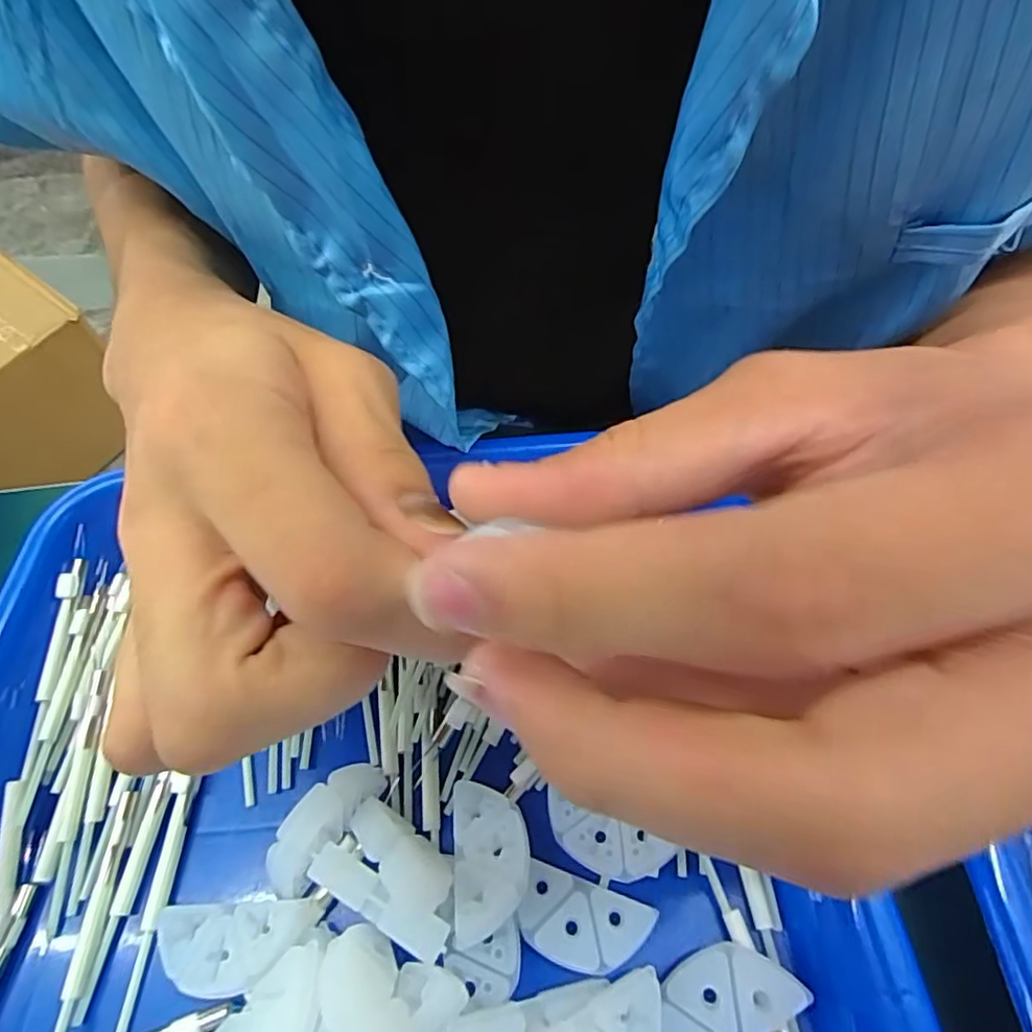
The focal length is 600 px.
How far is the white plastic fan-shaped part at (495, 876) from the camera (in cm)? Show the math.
Edge pixels: (471, 781), (475, 946)
Real size: about 4.3 cm
Size in the image = sqrt((475 - 471)^2 + (946 - 781)^2) = 165 px
Depth = focal length * real size / size in the image = 600 * 4.3 / 165 = 15.6 cm
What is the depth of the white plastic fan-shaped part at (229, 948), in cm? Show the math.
Edge pixels: (156, 931), (322, 913)
Real size: about 4.2 cm
Size in the image = sqrt((322 - 156)^2 + (931 - 913)^2) = 167 px
Depth = focal length * real size / size in the image = 600 * 4.2 / 167 = 15.1 cm
